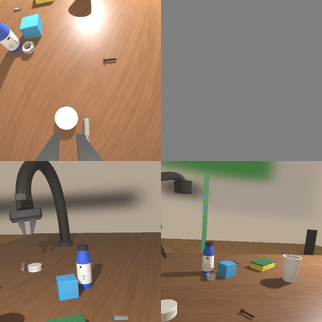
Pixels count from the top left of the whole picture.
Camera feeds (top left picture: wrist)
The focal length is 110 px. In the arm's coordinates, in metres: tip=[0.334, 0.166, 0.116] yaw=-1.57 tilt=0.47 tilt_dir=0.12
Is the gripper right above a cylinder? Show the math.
Cylinder: pixel (66, 118)
Where the gripper would land: (70, 120)
Error right in the picture ≈ -0.010 m
Error up in the picture ≈ 0.006 m
Picture right, in the arm's axes = (cos(yaw), sin(yaw)) = (cos(-1.57), sin(-1.57)) = (0.001, -1.000)
Picture up, in the arm's axes = (-sin(yaw), cos(yaw)) = (1.000, 0.001)
Move = error right × picture right + error up × picture up = -0.010 × (0.001, -1.000) + 0.006 × (1.000, 0.001) = (0.006, 0.010) m
New position = tip + move = (0.334, 0.166) + (0.006, 0.010) = (0.340, 0.176) m
Length of the move = √(0.006² + 0.010²) = 0.012 m
Lined up (within 0.02 m)? 0.012 < 0.02, so yes
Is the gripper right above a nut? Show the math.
Nut: pixel (28, 45)
Where the gripper would land: (70, 120)
Error right in the picture ≈ -0.118 m
Error up in the picture ≈ 0.203 m
Picture right, in the arm's axes = (cos(yaw), sin(yaw)) = (cos(-1.57), sin(-1.57)) = (0.001, -1.000)
Picture up, in the arm's axes = (-sin(yaw), cos(yaw)) = (1.000, 0.001)
Move = error right × picture right + error up × picture up = -0.118 × (0.001, -1.000) + 0.203 × (1.000, 0.001) = (0.203, 0.118) m
New position = tip + move = (0.334, 0.166) + (0.203, 0.118) = (0.537, 0.284) m
Length of the move = √(0.203² + 0.118²) = 0.235 m
Lined up (within 0.02 m)? 0.235 ≥ 0.02, so no
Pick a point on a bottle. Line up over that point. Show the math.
Bottle: pixel (4, 35)
Where the gripper would land: (70, 120)
Error right in the picture ≈ -0.149 m
Error up in the picture ≈ 0.195 m
Picture right, in the arm's axes = (cos(yaw), sin(yaw)) = (cos(-1.57), sin(-1.57)) = (0.001, -1.000)
Picture up, in the arm's axes = (-sin(yaw), cos(yaw)) = (1.000, 0.001)
Move = error right × picture right + error up × picture up = -0.149 × (0.001, -1.000) + 0.195 × (1.000, 0.001) = (0.195, 0.149) m
New position = tip + move = (0.334, 0.166) + (0.195, 0.149) = (0.529, 0.315) m
Length of the move = √(0.195² + 0.149²) = 0.245 m
Lined up to begin with (within 0.02 m)? 0.245 ≥ 0.02, so no
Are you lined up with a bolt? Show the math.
Bolt: pixel (109, 59)
Where the gripper would land: (70, 120)
Error right in the picture ≈ 0.102 m
Error up in the picture ≈ 0.148 m
Picture right, in the arm's axes = (cos(yaw), sin(yaw)) = (cos(-1.57), sin(-1.57)) = (0.001, -1.000)
Picture up, in the arm's axes = (-sin(yaw), cos(yaw)) = (1.000, 0.001)
Move = error right × picture right + error up × picture up = 0.102 × (0.001, -1.000) + 0.148 × (1.000, 0.001) = (0.148, -0.102) m
New position = tip + move = (0.334, 0.166) + (0.148, -0.102) = (0.482, 0.064) m
Length of the move = √(0.148² + (-0.102)²) = 0.180 m
Lined up (within 0.02 m)? 0.180 ≥ 0.02, so no
